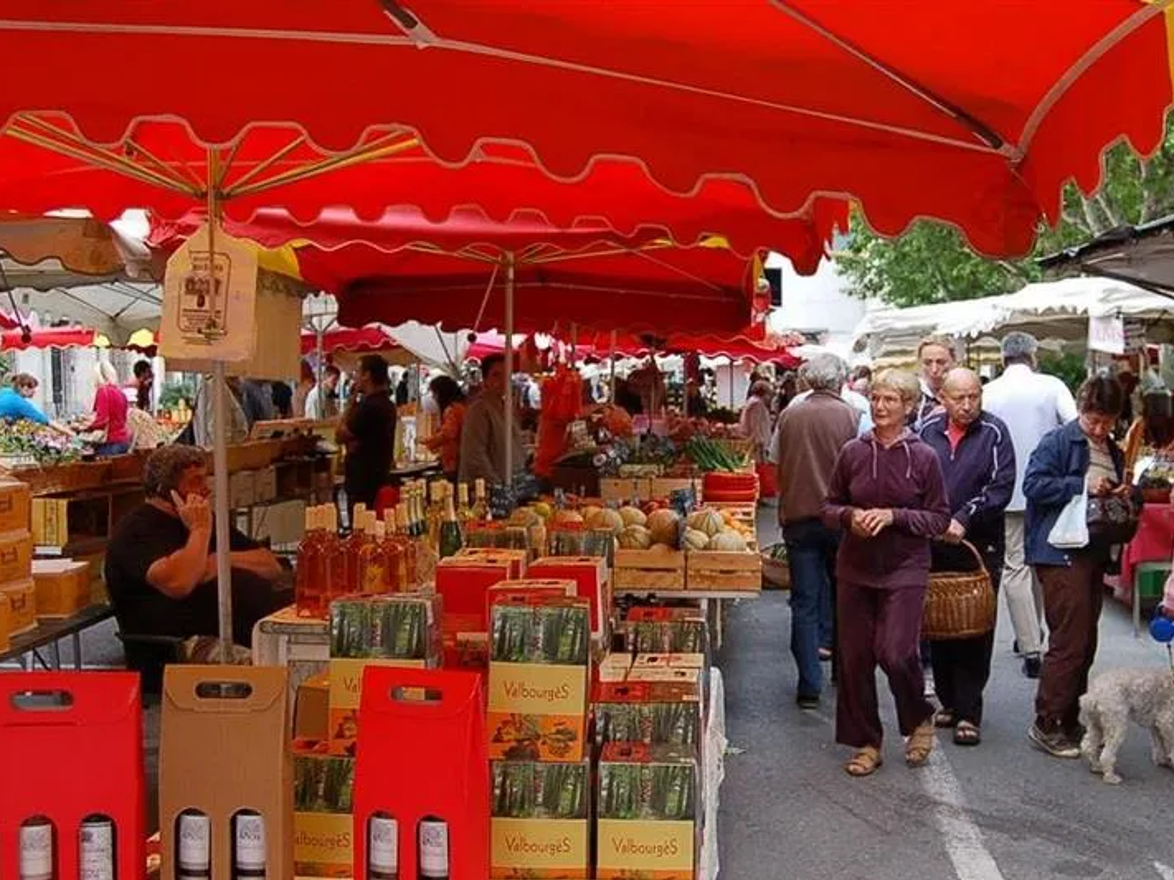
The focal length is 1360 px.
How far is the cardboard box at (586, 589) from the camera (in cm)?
409.4
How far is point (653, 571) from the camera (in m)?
6.26
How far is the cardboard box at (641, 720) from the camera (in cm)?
336.3
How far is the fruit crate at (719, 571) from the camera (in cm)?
626.2
